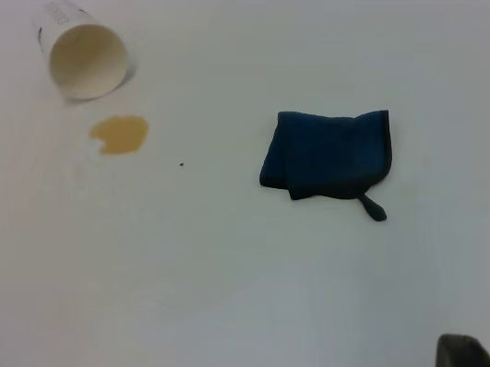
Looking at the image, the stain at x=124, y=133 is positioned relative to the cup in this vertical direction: down.
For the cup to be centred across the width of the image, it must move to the right.
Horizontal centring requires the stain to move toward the right.
